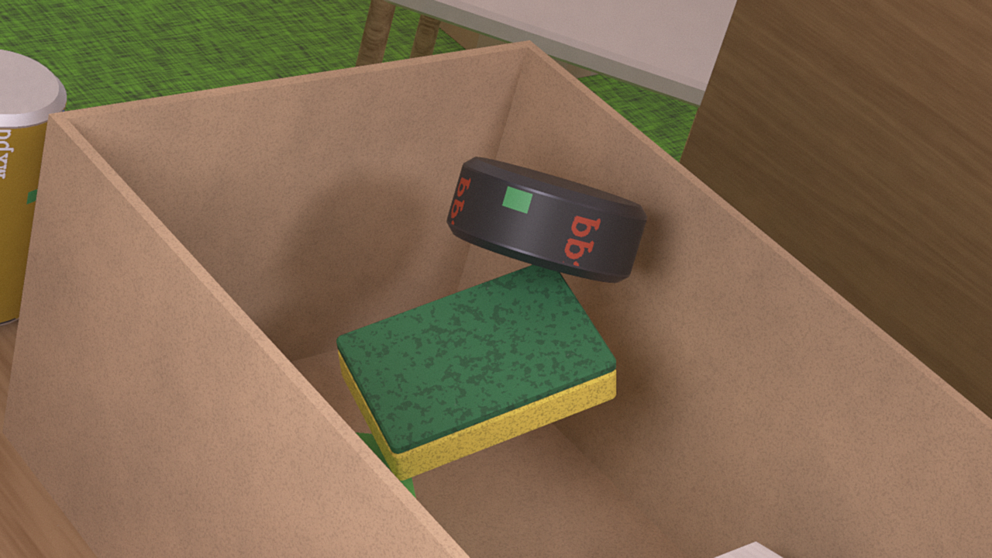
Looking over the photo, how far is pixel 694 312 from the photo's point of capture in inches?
36.58

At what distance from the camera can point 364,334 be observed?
2.902 ft

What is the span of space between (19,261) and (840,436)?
1.279 ft

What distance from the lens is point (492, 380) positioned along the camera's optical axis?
864mm

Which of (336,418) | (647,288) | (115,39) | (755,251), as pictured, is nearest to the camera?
(336,418)

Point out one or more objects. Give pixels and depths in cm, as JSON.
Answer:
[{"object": "sponge", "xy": [476, 369], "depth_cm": 86.9}]

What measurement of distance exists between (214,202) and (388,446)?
146 mm

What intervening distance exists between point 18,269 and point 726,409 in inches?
13.34

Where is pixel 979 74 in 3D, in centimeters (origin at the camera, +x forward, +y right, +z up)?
(128.1, 30.4, 12.9)

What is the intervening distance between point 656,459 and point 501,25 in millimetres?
1273

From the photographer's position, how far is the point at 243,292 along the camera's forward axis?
960 millimetres

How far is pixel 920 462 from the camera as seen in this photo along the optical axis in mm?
843

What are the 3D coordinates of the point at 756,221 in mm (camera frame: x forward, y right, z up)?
(1451, 186, 41)

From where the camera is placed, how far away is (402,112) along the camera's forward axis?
0.955 m

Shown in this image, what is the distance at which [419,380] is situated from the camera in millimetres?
866

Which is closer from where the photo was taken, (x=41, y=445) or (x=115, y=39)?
(x=41, y=445)

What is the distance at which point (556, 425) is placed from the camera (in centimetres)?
102.2

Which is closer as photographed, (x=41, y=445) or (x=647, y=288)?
(x=41, y=445)
